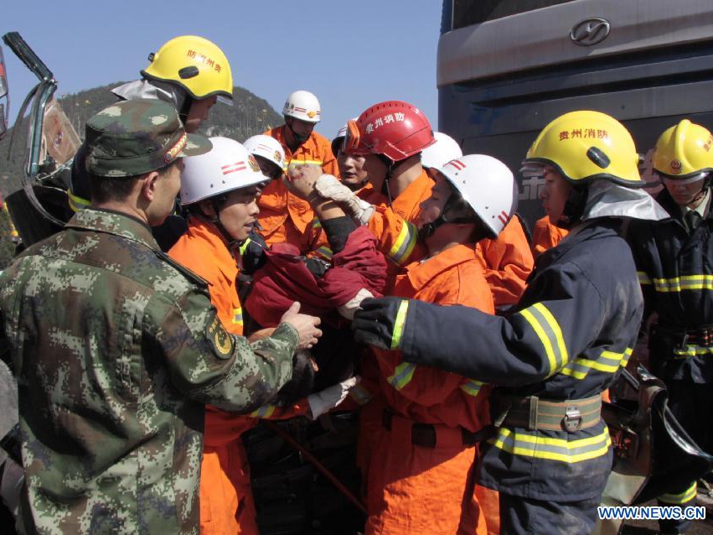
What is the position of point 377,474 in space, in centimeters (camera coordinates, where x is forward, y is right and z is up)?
(253, 9, -85)

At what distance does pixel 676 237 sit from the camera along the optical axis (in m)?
3.72

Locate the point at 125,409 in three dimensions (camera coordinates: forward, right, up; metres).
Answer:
(1.74, -0.65, -0.40)

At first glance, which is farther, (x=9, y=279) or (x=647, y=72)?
(x=647, y=72)

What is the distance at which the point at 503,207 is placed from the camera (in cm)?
250

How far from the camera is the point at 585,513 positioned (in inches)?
92.7

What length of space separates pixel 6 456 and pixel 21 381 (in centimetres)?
243

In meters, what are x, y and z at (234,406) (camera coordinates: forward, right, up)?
(1.89, -0.38, -0.43)

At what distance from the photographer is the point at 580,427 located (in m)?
2.29

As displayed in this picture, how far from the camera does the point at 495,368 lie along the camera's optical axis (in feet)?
6.63

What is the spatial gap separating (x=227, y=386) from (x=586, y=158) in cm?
155

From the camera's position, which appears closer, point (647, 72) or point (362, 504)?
point (362, 504)

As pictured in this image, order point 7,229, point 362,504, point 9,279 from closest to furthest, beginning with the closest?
point 9,279 < point 362,504 < point 7,229

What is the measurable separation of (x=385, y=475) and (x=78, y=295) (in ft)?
4.50

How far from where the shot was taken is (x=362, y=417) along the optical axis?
3.06 metres

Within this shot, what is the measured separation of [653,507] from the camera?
3.76 m

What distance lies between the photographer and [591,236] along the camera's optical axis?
7.45ft

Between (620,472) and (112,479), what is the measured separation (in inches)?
82.6

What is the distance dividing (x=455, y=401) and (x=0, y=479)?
2.54 meters

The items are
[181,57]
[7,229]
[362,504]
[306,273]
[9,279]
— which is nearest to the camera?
[9,279]

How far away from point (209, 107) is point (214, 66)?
246 mm

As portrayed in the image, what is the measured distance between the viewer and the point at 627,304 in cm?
220

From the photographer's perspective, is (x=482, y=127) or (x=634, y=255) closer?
(x=634, y=255)
